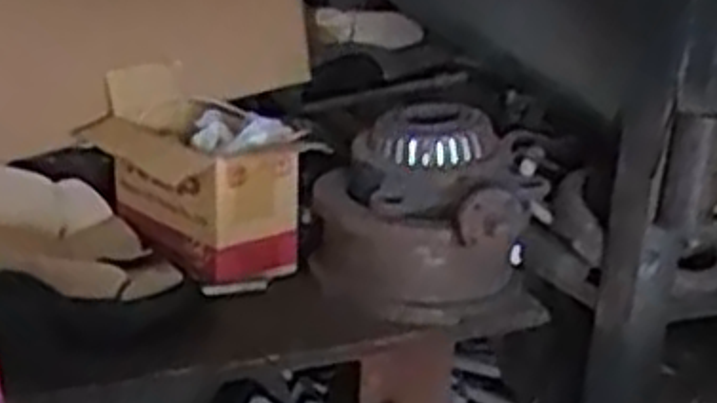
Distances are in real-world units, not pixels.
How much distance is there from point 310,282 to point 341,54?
0.683m

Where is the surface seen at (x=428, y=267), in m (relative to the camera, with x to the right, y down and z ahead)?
(0.067, 0.063, 1.201)

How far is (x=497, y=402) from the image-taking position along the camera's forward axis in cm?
166.0

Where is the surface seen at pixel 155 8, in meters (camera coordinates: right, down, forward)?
(-0.246, -0.234, 1.486)

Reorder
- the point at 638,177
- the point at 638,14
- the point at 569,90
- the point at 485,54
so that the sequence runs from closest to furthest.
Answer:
the point at 638,177 < the point at 638,14 < the point at 569,90 < the point at 485,54

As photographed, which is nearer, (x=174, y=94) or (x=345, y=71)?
(x=174, y=94)

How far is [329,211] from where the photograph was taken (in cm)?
125.9

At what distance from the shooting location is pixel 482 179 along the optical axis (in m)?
1.228

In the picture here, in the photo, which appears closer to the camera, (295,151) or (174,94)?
(295,151)

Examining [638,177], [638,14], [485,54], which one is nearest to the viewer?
[638,177]

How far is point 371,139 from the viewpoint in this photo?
1.265 m

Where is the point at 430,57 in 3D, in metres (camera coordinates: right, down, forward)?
(0.107, -0.214, 1.855)

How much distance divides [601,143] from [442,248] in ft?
1.270

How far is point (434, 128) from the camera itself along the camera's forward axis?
1250 millimetres

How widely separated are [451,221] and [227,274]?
238mm

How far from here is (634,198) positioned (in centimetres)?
119.6

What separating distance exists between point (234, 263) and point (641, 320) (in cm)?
40.6

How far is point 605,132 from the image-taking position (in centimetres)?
146.0

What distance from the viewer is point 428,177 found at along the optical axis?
4.014 feet

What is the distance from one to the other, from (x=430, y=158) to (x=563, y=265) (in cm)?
19.6

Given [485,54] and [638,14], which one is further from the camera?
[485,54]

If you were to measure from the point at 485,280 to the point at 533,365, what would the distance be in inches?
18.16

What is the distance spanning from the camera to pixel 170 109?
138.5 centimetres
